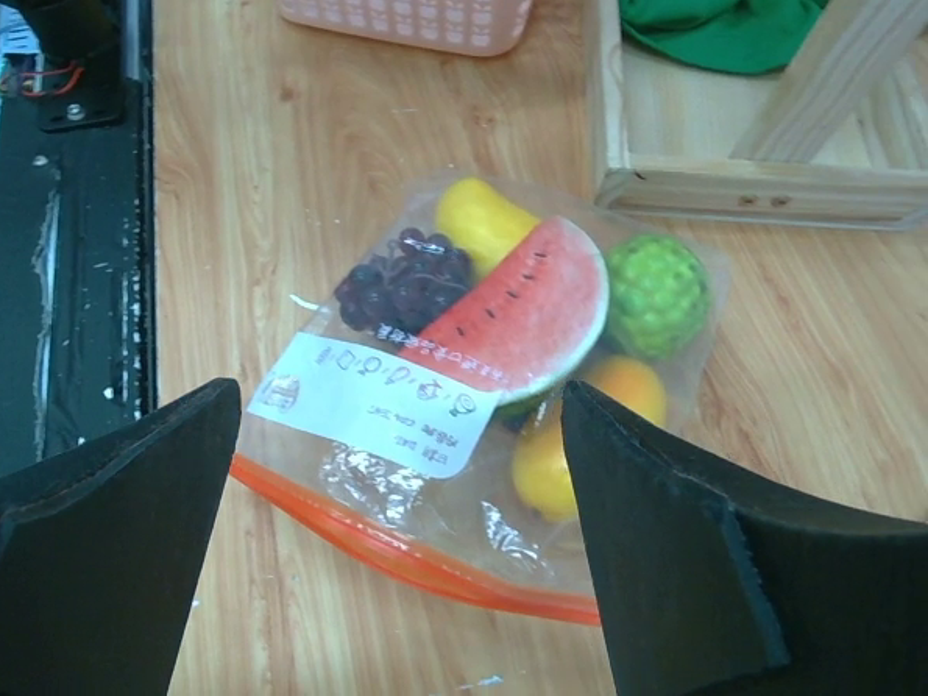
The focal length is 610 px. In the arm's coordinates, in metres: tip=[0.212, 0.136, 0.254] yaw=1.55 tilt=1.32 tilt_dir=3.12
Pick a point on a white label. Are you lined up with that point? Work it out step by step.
White label: at (347, 392)
Spot straight below the gripper: (406, 499)
Error right in the image ≈ -0.032 m
Error up in the image ≈ 0.056 m
Image right, in the arm's axes = (cos(yaw), sin(yaw)) = (cos(1.55), sin(1.55)) = (0.021, 1.000)
Image up, in the arm's axes = (-sin(yaw), cos(yaw)) = (-1.000, 0.021)
Move = error right · image right + error up · image up = -0.032 · (0.021, 1.000) + 0.056 · (-1.000, 0.021) = (-0.057, -0.031) m
Goal = tip + move = (0.212, 0.136) + (-0.057, -0.031) = (0.155, 0.105) m
Length of the move = √((-0.057)² + (-0.031)²) = 0.065 m
Lined up (within 0.02 m)? 0.065 ≥ 0.02, so no
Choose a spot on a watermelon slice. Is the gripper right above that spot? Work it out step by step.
Watermelon slice: at (513, 337)
Spot straight below the gripper: (406, 499)
Error right in the image ≈ 0.056 m
Error up in the image ≈ 0.087 m
Image right, in the arm's axes = (cos(yaw), sin(yaw)) = (cos(1.55), sin(1.55)) = (0.021, 1.000)
Image up, in the arm's axes = (-sin(yaw), cos(yaw)) = (-1.000, 0.021)
Move = error right · image right + error up · image up = 0.056 · (0.021, 1.000) + 0.087 · (-1.000, 0.021) = (-0.086, 0.058) m
Goal = tip + move = (0.212, 0.136) + (-0.086, 0.058) = (0.126, 0.194) m
Length of the move = √((-0.086)² + 0.058²) = 0.104 m
Lined up (within 0.02 m)? 0.104 ≥ 0.02, so no
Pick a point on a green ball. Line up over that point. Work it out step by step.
Green ball: at (658, 281)
Spot straight below the gripper: (406, 499)
Error right in the image ≈ 0.145 m
Error up in the image ≈ 0.129 m
Image right, in the arm's axes = (cos(yaw), sin(yaw)) = (cos(1.55), sin(1.55)) = (0.021, 1.000)
Image up, in the arm's axes = (-sin(yaw), cos(yaw)) = (-1.000, 0.021)
Move = error right · image right + error up · image up = 0.145 · (0.021, 1.000) + 0.129 · (-1.000, 0.021) = (-0.126, 0.148) m
Goal = tip + move = (0.212, 0.136) + (-0.126, 0.148) = (0.086, 0.284) m
Length of the move = √((-0.126)² + 0.148²) = 0.194 m
Lined up before the move (within 0.02 m)? 0.194 ≥ 0.02, so no
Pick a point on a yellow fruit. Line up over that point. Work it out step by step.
Yellow fruit: at (476, 216)
Spot straight below the gripper: (406, 499)
Error right in the image ≈ 0.042 m
Error up in the image ≈ 0.188 m
Image right, in the arm's axes = (cos(yaw), sin(yaw)) = (cos(1.55), sin(1.55)) = (0.021, 1.000)
Image up, in the arm's axes = (-sin(yaw), cos(yaw)) = (-1.000, 0.021)
Move = error right · image right + error up · image up = 0.042 · (0.021, 1.000) + 0.188 · (-1.000, 0.021) = (-0.187, 0.046) m
Goal = tip + move = (0.212, 0.136) + (-0.187, 0.046) = (0.025, 0.182) m
Length of the move = √((-0.187)² + 0.046²) = 0.193 m
Lined up before the move (within 0.02 m)? 0.193 ≥ 0.02, so no
